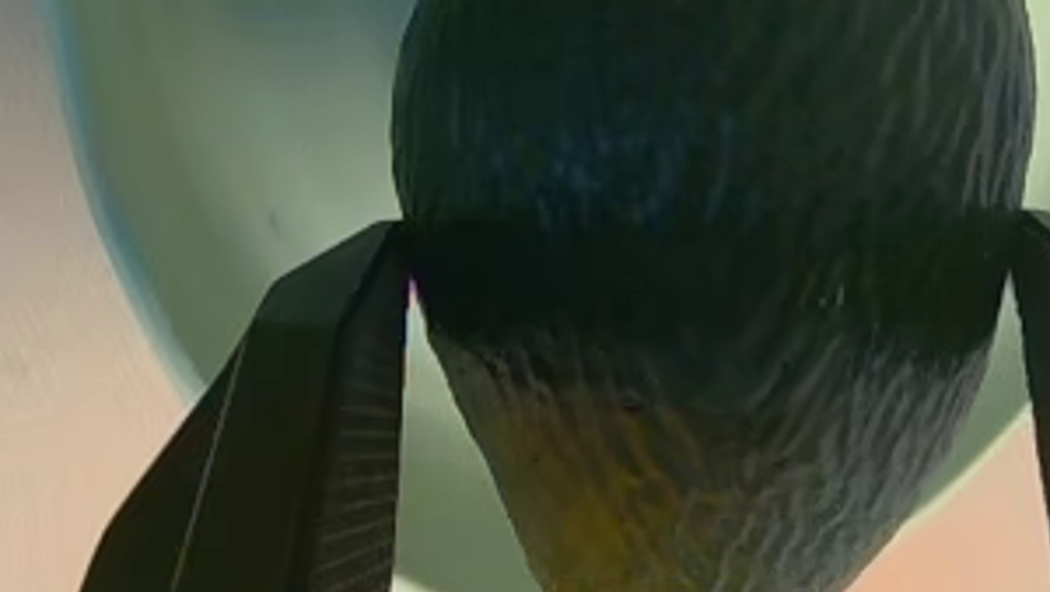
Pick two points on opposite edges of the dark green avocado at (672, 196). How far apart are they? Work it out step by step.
Real size ~ 5.2 cm
Opposite edges: (394, 143), (1006, 261)
Size in pixels = sqrt((1006 - 394)**2 + (261 - 143)**2) = 623 px
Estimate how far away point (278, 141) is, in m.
0.148
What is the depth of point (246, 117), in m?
0.144
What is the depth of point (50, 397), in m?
0.137
